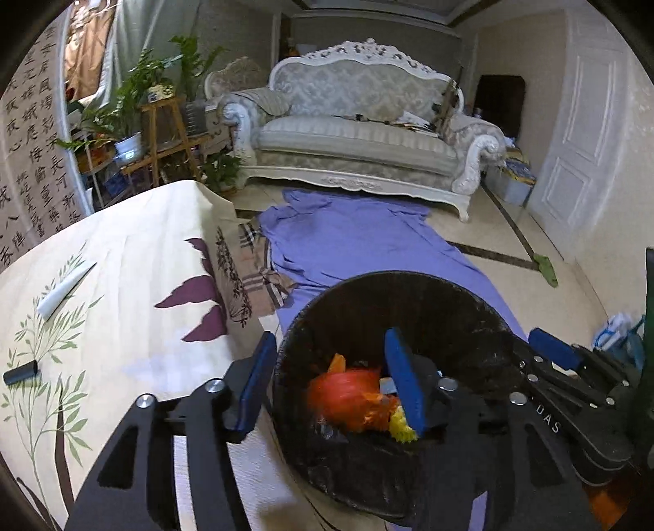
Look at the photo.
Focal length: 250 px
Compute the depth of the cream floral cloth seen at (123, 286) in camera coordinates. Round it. 17 centimetres
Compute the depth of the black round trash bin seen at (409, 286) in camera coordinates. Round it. 30 centimetres
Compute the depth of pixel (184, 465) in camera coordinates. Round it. 8 centimetres
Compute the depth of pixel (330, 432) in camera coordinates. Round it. 19 centimetres
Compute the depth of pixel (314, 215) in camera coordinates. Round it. 140 centimetres
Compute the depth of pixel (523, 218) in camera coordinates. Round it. 178 centimetres
